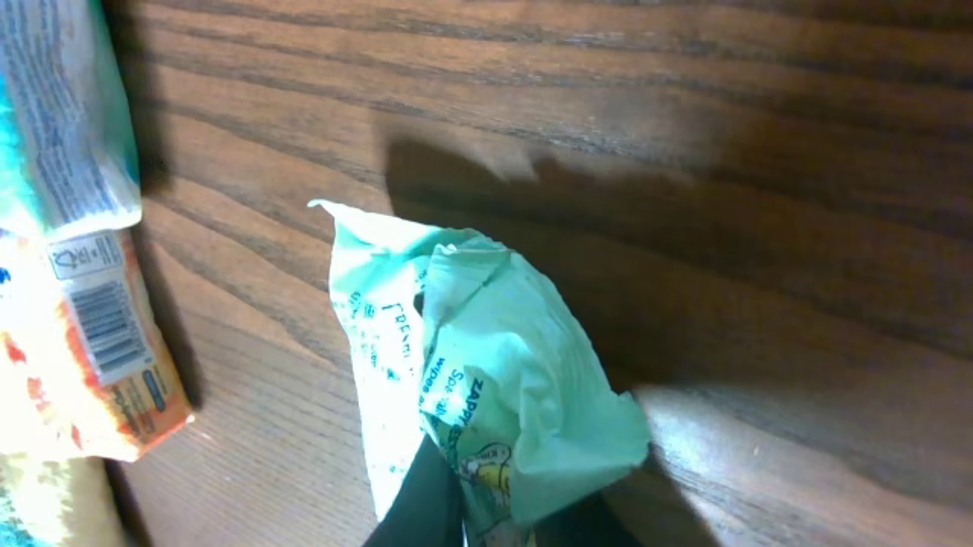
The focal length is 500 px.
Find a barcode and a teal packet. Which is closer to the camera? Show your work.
Barcode: at (119, 351), depth ~ 14.9 cm
Teal packet: at (478, 366), depth ~ 7.5 cm
Comparison: 7.5 < 14.9
Closer to the camera: teal packet
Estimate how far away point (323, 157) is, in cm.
10.9
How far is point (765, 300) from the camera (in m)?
0.080
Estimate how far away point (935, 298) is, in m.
0.070
